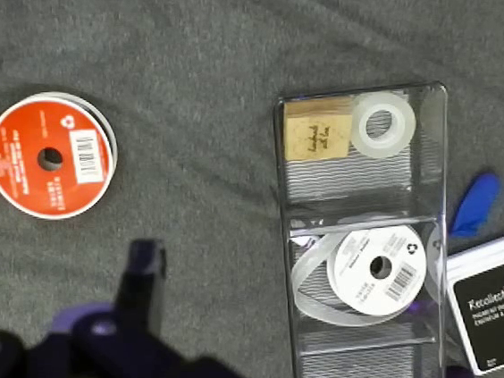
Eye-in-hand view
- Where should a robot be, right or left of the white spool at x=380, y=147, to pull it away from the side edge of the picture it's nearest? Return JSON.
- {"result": "left"}
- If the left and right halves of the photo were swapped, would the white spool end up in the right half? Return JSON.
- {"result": "no"}
